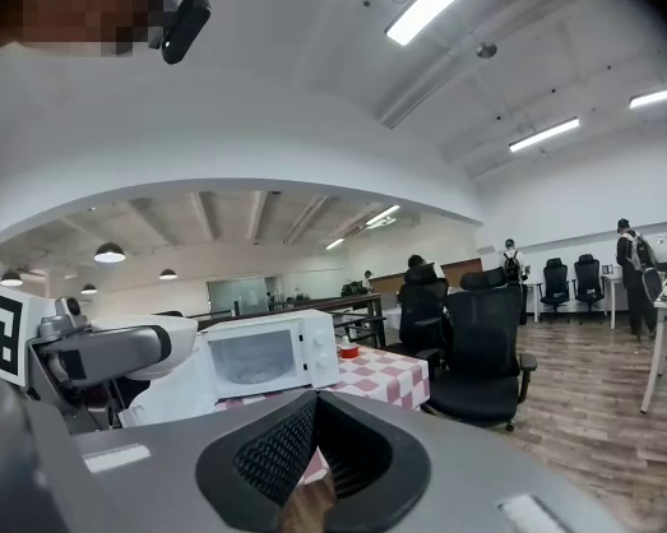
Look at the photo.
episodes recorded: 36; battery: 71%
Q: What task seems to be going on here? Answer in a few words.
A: Unclear, perhaps something with the microwave
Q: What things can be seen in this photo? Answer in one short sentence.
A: A white microwave on a checkered tablecloth, black office chairs, a robot arm, hanging lamps and a few people are in view.
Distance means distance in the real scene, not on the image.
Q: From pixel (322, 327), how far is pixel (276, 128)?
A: The estimated distance from pixel (276, 128) to pixel (322, 327) is 2.06 m.
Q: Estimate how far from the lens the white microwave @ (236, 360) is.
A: The depth of the white microwave @ (236, 360) is 0.69 m.
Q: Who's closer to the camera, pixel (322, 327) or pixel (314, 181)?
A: Between pixel (314, 181) and pixel (322, 327), the nearer to the camera turns out to be pixel (322, 327).
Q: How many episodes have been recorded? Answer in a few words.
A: 36 episodes
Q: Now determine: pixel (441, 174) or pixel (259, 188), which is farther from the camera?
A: Depth comparison of pixel (441, 174) and pixel (259, 188): the farther is pixel (441, 174).
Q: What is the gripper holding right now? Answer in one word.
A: Nothing
